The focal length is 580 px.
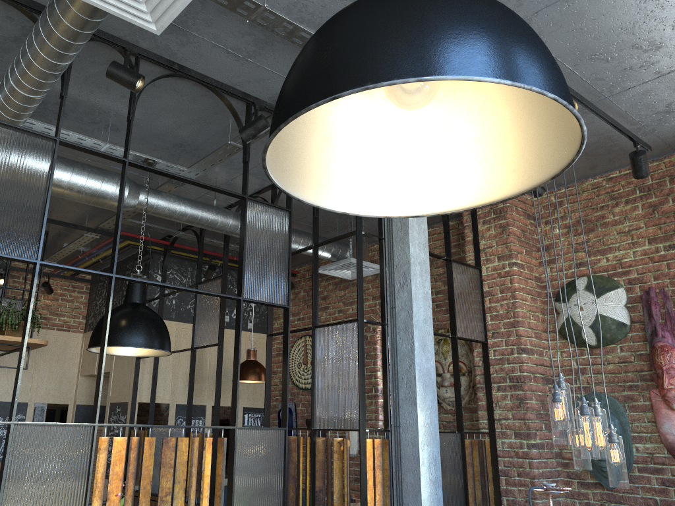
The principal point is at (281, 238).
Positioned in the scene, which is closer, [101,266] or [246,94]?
[246,94]

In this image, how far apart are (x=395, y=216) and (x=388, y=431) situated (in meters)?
2.69

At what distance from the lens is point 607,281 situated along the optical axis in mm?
4136

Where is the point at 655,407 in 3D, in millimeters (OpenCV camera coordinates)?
(2436, 1106, 3787)

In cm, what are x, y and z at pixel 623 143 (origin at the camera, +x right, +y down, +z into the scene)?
(232, -65, 396)

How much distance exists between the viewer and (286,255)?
343 cm

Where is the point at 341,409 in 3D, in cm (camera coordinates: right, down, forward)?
(37, 107, 363)

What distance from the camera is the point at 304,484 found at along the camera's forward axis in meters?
6.26

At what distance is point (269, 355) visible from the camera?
14.2 feet

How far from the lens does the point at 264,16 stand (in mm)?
2610

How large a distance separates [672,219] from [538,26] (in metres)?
2.04

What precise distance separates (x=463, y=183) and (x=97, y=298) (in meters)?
6.82

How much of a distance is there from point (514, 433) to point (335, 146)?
369cm

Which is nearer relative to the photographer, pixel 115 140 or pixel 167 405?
pixel 115 140

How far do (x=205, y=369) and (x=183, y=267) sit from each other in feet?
3.88

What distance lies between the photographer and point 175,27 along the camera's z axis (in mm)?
2909

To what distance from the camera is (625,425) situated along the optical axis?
3880mm

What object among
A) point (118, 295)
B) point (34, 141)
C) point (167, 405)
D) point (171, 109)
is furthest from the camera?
point (118, 295)

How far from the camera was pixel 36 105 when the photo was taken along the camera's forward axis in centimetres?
295

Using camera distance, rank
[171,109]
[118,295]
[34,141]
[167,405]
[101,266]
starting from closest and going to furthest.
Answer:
[34,141] < [171,109] < [167,405] < [118,295] < [101,266]

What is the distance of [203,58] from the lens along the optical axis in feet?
10.3

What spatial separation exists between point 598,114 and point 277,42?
6.16 ft
